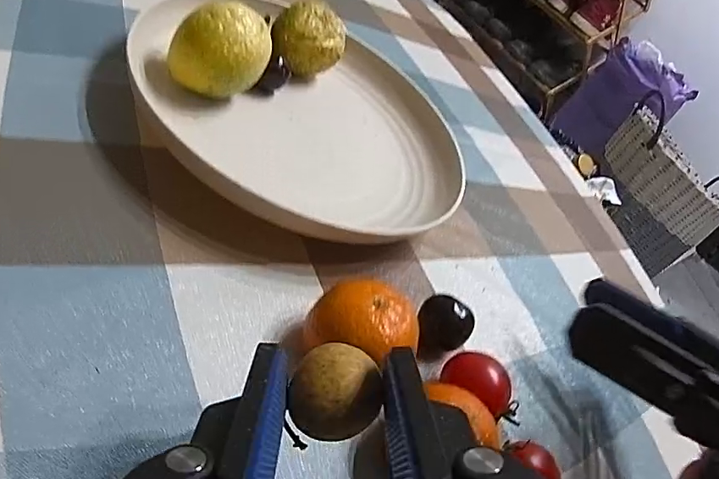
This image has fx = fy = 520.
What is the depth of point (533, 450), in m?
0.182
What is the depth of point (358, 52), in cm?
34.8
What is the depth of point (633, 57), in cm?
127.9
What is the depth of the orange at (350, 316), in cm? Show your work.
Real size ≈ 3.9 cm
Opposite edges: (312, 308), (418, 331)
Size in the image = sqrt((418 - 312)^2 + (331 - 308)^2) = 108 px
Distance = focal length * real size / size in the image = 520 * 3.9 / 108 = 18.8 cm
